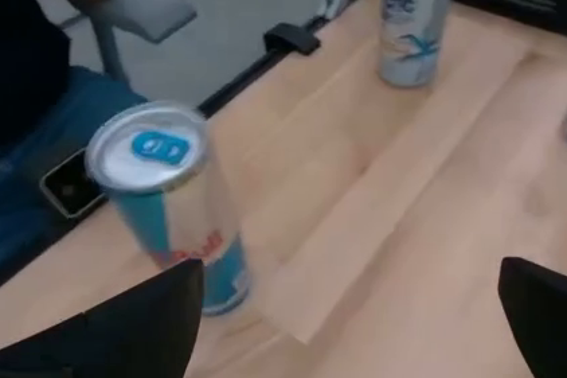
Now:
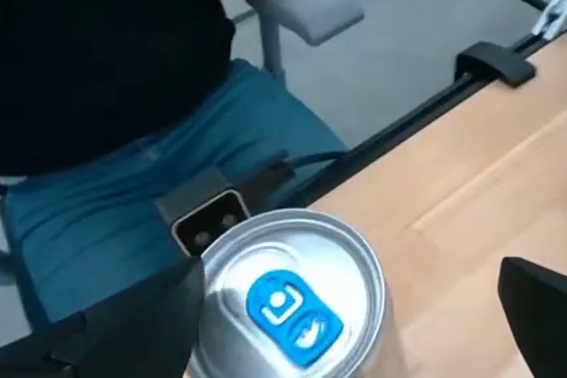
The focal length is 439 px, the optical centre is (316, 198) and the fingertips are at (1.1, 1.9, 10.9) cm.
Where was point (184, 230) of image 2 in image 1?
[53, 183]
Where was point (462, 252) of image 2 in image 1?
[276, 172]
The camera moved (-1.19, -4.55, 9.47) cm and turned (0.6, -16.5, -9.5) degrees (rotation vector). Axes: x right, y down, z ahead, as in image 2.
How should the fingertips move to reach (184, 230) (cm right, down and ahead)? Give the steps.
Same point in image 1: (53, 183)
Lens distortion: small
Corrected for the turn = (53, 183) rotated by (-0.6, 16.5, 9.5) degrees = (207, 160)
Parallax in y = 160 − 230 = -70 px
Pixels from centre = 160 − 198 = -38 px
Depth = (focal length × move down − pixels from centre × move ahead) / parallax = (439 × (-4.55) − (-38) × 9.47) / (-70) = (-1997.45 − (-359.86)) / (-70) = -1637.59 / (-70) = 23.4 cm
Right of the camera = (x − centre x) × depth / focal length = (184 − 316) × 23.4 / 439 = -7.0 cm
Down from the camera = (y − centre y) × depth / focal length = (230 − 198) × 23.4 / 439 = 1.7 cm
From the fingertips = (right, down, depth) − fingertips = (-7.0, 1.7, 23.4) − (1.1, 1.9, 10.9) = (-8.1, -0.2, 12.5) cm
If I closed now, would that point be between the fingertips? no
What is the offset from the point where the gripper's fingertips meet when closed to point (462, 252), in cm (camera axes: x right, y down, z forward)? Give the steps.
Same point in image 1: (276, 172)
Lens distortion: small
Corrected for the turn = (276, 172) rotated by (-0.6, 16.5, 9.5) degrees = (408, 181)
Parallax in y = 181 − 252 = -71 px
Pixels from centre = 181 − 198 = -17 px
Depth = (focal length × move down − pixels from centre × move ahead) / parallax = (439 × (-4.55) − (-17) × 9.47) / (-71) = (-1997.45 − (-160.99)) / (-71) = -1836.46 / (-71) = 25.9 cm
Right of the camera = (x − centre x) × depth / focal length = (462 − 316) × 25.9 / 439 = 8.6 cm
Down from the camera = (y − centre y) × depth / focal length = (252 − 198) × 25.9 / 439 = 3.2 cm
From the fingertips = (right, down, depth) − fingertips = (8.6, 3.2, 25.9) − (1.1, 1.9, 10.9) = (7.5, 1.3, 15.0) cm
If I closed now, would that point be between the fingertips? no
